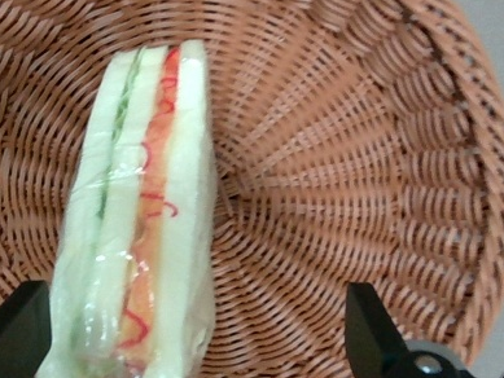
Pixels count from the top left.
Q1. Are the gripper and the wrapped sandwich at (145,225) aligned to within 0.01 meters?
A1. no

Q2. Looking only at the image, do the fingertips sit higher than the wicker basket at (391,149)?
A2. no

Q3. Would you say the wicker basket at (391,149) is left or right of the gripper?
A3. right

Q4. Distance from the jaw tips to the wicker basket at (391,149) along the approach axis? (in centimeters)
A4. ~10.4 centimeters

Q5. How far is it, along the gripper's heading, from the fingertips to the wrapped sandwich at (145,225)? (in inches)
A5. ~0.7 inches

